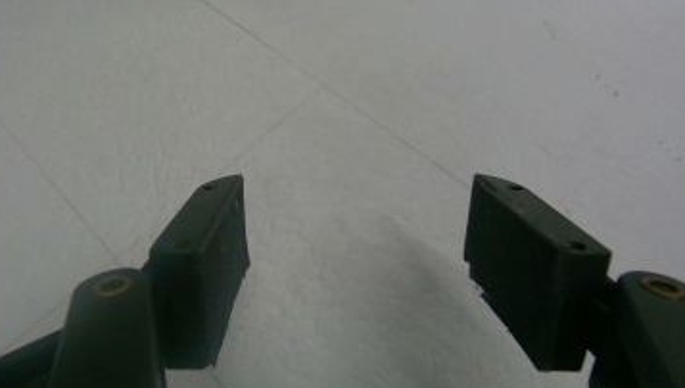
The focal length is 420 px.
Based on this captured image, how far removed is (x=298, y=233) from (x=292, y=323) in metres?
0.028

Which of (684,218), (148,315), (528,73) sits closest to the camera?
(148,315)

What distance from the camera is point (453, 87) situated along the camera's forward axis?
0.527 ft

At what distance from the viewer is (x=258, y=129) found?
14.9 cm

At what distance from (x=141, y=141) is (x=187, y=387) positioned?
0.084 m

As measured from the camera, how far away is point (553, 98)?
0.526 ft

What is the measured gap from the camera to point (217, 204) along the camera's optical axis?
0.079 m

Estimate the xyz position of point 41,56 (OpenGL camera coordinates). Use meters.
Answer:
(-0.122, 0.056, -0.160)

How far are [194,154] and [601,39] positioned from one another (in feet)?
0.555

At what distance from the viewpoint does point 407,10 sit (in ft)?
0.586

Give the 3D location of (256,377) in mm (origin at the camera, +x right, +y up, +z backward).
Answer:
(-24, -50, -114)

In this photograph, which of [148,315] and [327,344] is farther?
[327,344]

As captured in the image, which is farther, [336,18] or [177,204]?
[336,18]

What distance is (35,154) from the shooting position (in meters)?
0.140

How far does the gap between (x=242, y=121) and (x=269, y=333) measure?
0.075 m

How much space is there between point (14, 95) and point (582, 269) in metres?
0.190

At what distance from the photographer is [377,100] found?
15.7cm

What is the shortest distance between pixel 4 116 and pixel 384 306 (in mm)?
153

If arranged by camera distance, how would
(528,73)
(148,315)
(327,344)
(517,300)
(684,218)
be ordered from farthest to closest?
(528,73) > (684,218) > (327,344) > (517,300) > (148,315)

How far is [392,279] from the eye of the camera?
127 mm

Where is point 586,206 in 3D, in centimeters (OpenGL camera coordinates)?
(8.0, -0.4, -14.1)

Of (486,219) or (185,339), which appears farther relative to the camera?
(486,219)

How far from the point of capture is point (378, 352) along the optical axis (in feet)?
0.387
